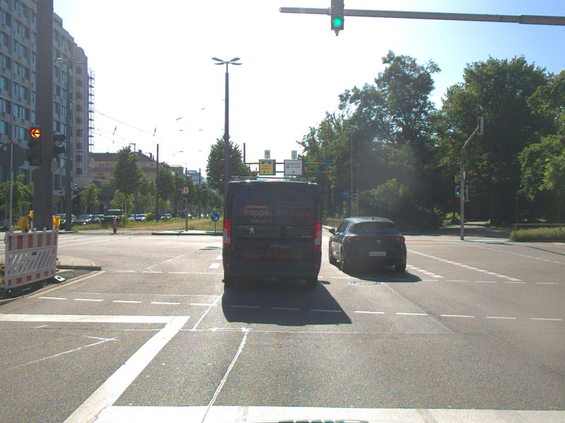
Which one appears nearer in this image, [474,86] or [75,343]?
[75,343]

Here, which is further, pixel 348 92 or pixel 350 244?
pixel 348 92

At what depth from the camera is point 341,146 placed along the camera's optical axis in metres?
61.4

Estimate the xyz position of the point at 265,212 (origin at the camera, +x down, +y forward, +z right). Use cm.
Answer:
(2, 1131, -33)

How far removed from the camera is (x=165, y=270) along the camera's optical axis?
1513 cm

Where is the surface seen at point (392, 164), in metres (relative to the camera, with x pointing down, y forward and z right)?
(-4.01, 50.63, 9.85)

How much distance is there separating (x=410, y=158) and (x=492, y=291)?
132 ft

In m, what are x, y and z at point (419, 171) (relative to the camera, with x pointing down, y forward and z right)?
(-3.34, 49.60, 11.98)

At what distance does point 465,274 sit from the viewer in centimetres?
1498

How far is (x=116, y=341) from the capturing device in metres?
6.96

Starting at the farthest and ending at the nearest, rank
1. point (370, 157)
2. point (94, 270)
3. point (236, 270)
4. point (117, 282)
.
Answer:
1. point (370, 157)
2. point (94, 270)
3. point (117, 282)
4. point (236, 270)

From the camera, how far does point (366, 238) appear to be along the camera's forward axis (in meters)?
14.7

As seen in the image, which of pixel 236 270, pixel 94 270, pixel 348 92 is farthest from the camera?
pixel 348 92

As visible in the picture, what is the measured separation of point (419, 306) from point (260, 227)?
11.1 feet

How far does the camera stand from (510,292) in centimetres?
1171

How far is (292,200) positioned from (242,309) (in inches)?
108

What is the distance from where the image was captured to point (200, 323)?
8.29 meters

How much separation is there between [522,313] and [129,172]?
5293 cm

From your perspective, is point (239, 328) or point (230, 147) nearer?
point (239, 328)

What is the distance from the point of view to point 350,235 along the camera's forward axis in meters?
15.2

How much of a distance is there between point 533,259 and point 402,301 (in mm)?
10600

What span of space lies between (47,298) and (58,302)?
59 cm

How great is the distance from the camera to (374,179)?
5346 cm
